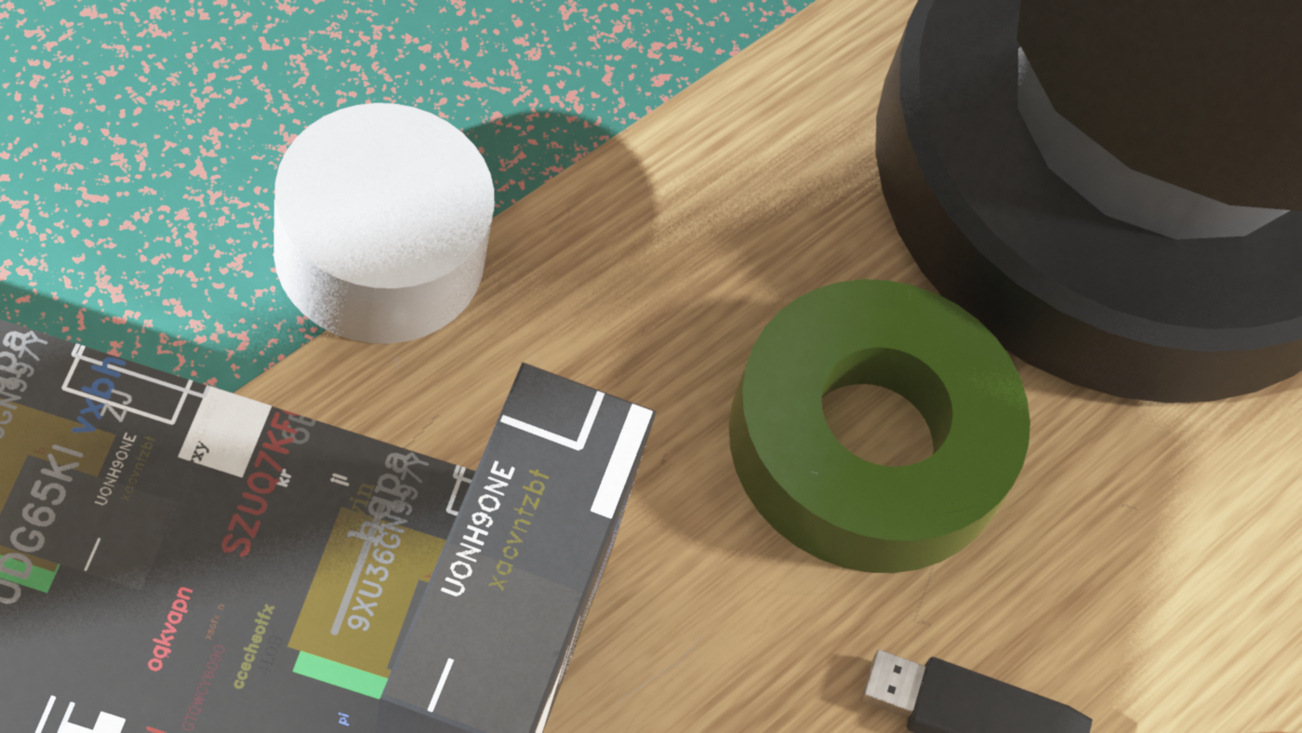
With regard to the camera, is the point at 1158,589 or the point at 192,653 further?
the point at 1158,589

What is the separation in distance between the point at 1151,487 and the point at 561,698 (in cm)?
15.9

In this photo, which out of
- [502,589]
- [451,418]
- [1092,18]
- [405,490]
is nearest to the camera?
[502,589]

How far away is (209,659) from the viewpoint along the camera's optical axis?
518 mm

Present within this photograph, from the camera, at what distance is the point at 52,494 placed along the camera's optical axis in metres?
0.53

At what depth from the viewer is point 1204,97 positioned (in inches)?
20.39

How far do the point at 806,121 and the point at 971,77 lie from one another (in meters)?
0.05

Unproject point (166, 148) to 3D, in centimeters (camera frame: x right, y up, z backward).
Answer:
(-12.1, 5.4, -60.3)

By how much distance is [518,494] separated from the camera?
0.48 meters

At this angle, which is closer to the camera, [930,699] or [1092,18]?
[1092,18]

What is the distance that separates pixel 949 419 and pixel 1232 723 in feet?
0.32

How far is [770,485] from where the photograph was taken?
565mm

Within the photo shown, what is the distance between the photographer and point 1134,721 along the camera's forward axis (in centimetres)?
56.7

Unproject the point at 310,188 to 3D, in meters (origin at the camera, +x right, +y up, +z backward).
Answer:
(-0.081, 0.042, -0.572)

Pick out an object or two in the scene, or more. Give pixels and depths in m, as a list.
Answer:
- plug (963,699): 0.555 m

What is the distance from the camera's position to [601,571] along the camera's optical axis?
53.1 cm

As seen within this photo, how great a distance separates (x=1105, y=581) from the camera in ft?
1.91

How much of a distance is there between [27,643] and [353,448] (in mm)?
83
